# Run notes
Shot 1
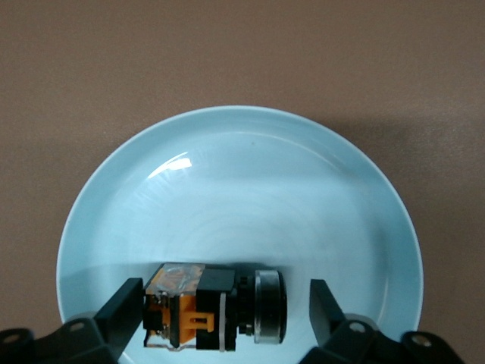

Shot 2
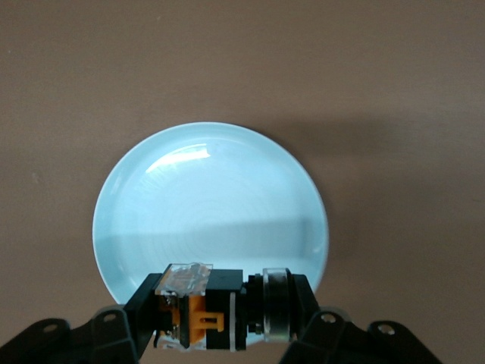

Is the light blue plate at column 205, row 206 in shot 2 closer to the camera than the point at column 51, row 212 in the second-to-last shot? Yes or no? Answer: No.
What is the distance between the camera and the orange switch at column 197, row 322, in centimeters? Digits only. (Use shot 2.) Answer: 13
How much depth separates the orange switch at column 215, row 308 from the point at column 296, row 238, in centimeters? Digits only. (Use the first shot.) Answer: 2
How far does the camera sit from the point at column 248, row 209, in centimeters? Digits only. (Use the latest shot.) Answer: 24
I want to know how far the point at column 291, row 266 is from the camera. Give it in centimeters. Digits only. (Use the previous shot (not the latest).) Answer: 16
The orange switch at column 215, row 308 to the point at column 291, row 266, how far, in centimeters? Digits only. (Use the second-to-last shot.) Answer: 5
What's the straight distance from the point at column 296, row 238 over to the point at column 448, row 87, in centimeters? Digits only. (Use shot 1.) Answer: 11
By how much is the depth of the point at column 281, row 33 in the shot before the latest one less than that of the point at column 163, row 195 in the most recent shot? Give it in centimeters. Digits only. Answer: 9
